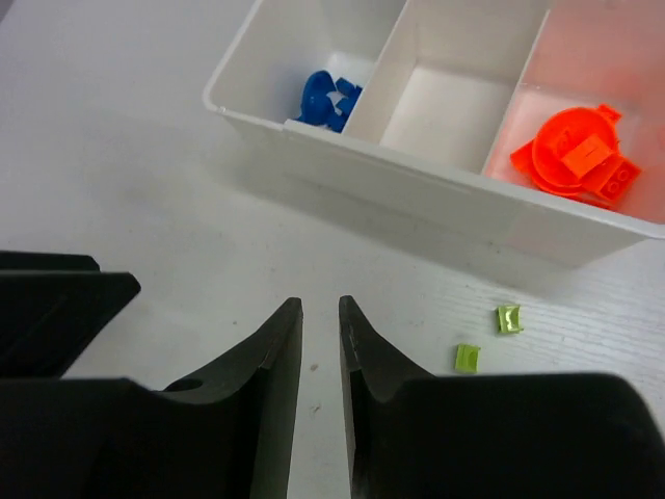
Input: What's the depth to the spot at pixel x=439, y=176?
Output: ~19.9 cm
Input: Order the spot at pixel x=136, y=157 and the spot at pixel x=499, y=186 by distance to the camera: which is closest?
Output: The spot at pixel x=499, y=186
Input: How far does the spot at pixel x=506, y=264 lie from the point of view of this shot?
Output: ~27.1 cm
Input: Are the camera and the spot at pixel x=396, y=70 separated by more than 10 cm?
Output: Yes
